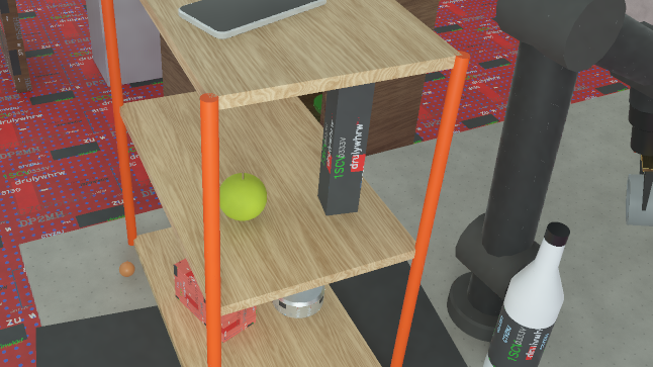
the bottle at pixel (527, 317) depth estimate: 1.001 m
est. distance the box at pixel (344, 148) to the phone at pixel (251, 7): 0.209 m
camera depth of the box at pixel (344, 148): 0.887 m
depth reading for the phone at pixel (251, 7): 0.777 m
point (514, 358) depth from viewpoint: 1.053 m
